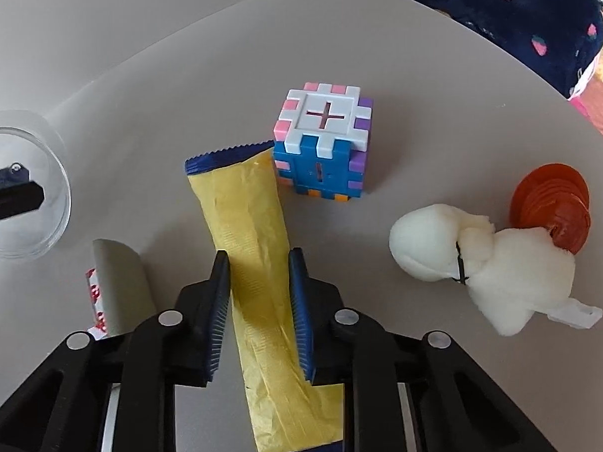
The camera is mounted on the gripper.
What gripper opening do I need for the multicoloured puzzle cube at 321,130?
3.9 cm.

